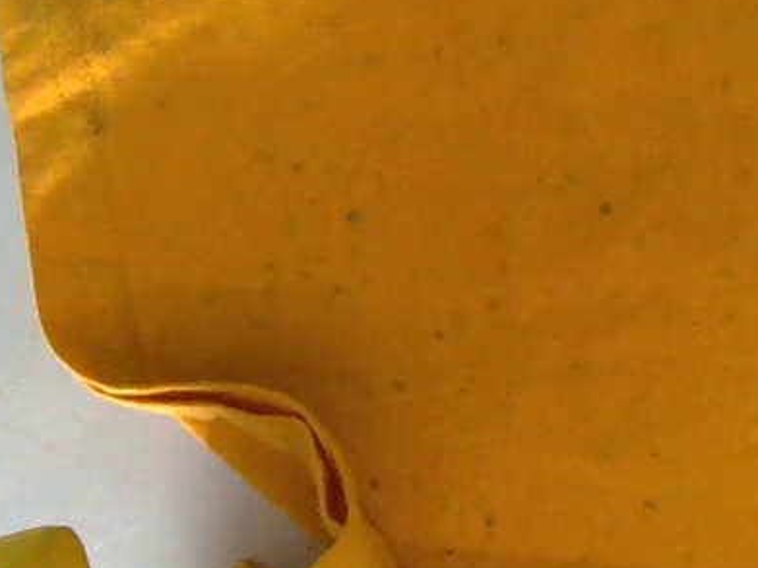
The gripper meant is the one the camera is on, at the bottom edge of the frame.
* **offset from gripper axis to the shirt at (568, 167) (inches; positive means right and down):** [1.2, -1.0]
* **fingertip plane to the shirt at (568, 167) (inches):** 3.4
